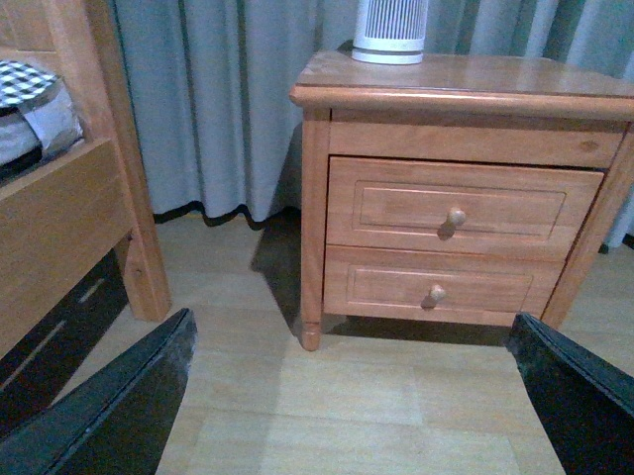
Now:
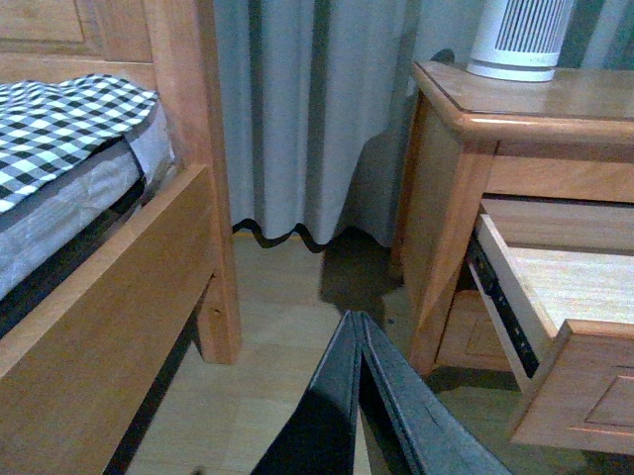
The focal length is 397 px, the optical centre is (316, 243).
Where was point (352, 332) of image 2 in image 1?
on the gripper
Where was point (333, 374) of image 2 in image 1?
on the gripper
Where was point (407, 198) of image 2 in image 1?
hidden
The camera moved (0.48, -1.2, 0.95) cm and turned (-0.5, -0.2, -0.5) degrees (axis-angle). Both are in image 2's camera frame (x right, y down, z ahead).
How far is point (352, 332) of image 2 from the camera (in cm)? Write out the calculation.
Match in image 1: it moves with the camera, so can't triangulate
Estimated depth: about 8.8 cm
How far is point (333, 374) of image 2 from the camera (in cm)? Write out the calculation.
Match in image 1: it moves with the camera, so can't triangulate
Estimated depth: about 7.5 cm
